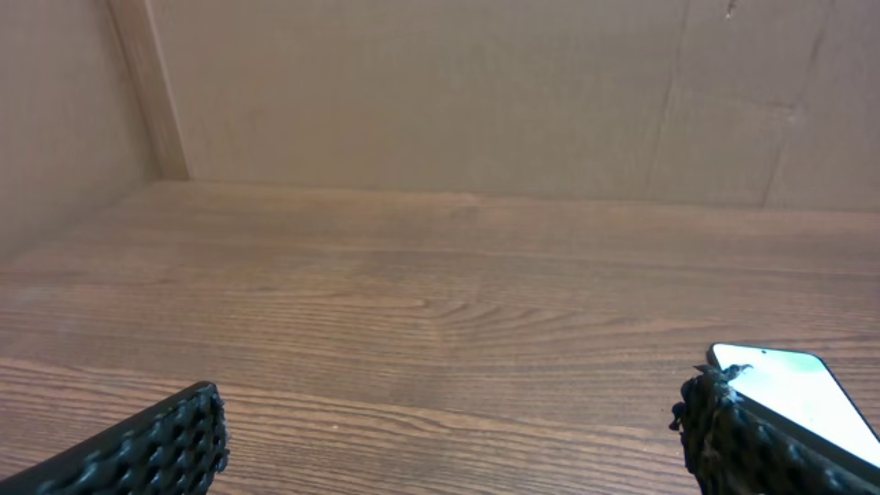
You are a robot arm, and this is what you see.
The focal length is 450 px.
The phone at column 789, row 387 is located 12.7 inches from the end effector's fingertips.
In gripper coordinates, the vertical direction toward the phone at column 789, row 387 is down.
